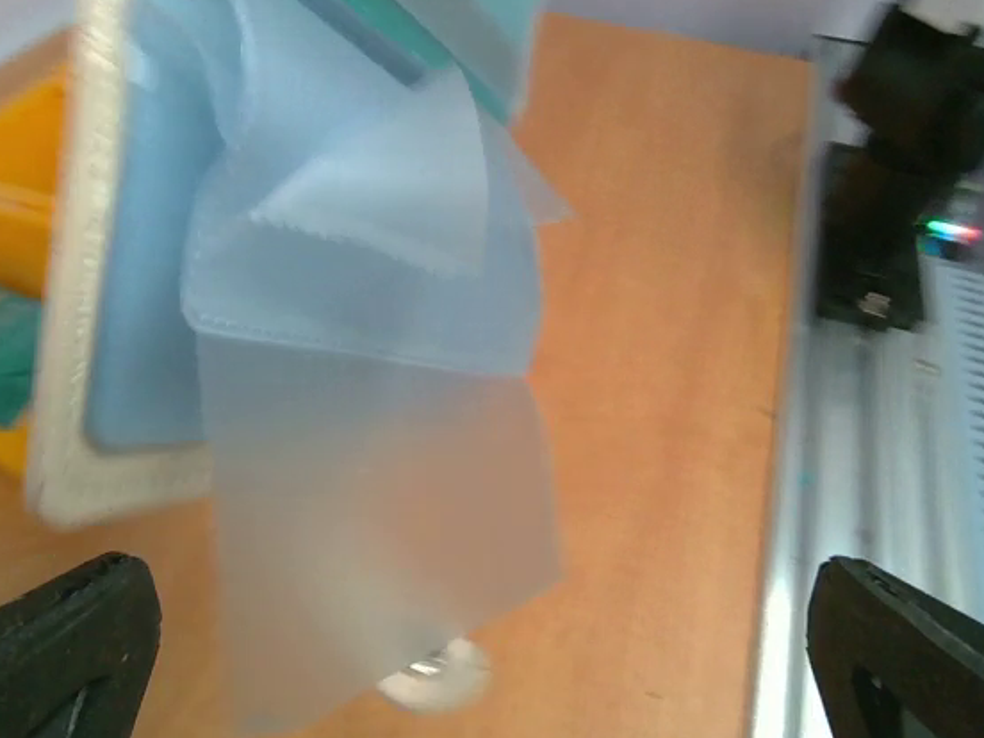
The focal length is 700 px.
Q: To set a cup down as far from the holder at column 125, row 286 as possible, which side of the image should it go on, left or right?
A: Right
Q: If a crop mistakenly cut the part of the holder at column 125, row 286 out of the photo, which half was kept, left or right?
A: Right
